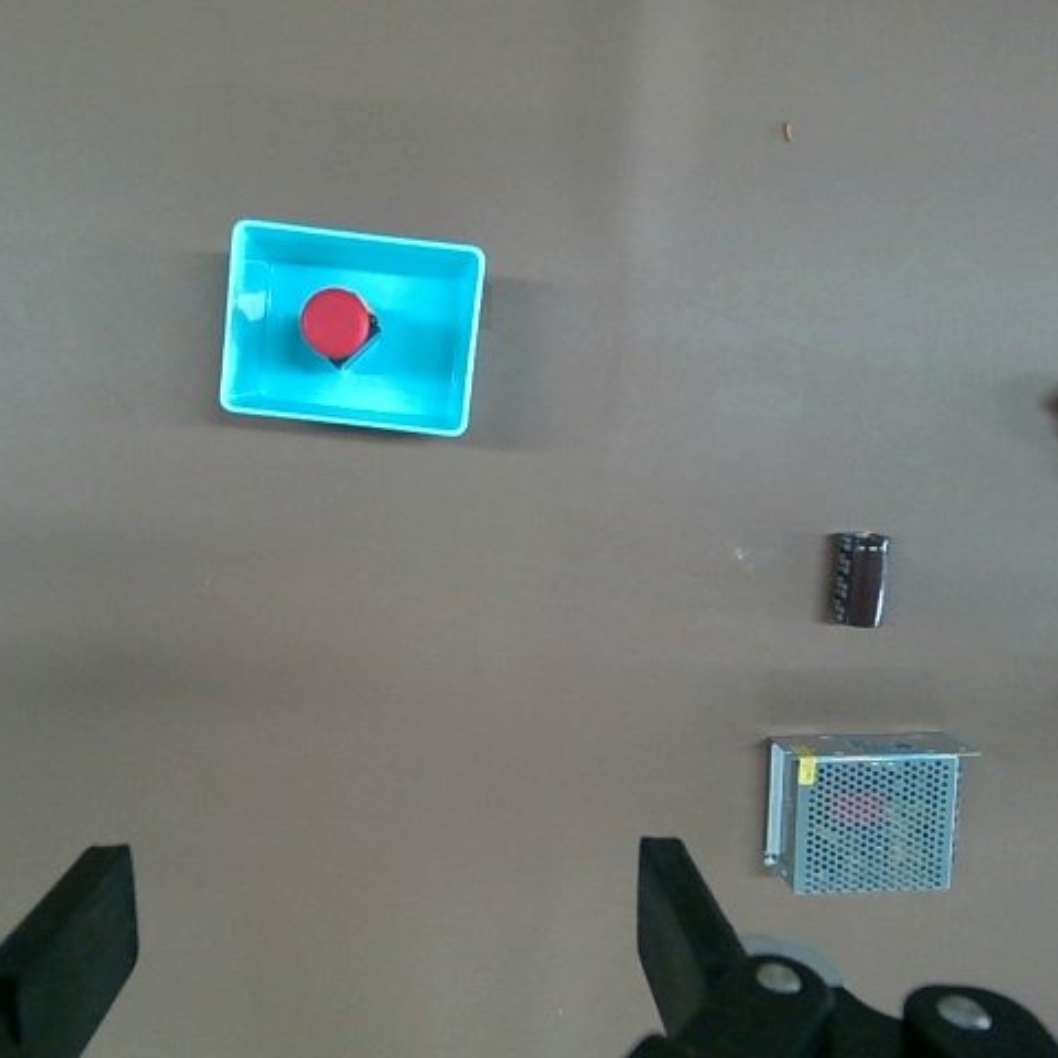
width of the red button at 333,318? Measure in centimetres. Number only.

3.8

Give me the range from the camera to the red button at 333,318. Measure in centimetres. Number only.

47.9

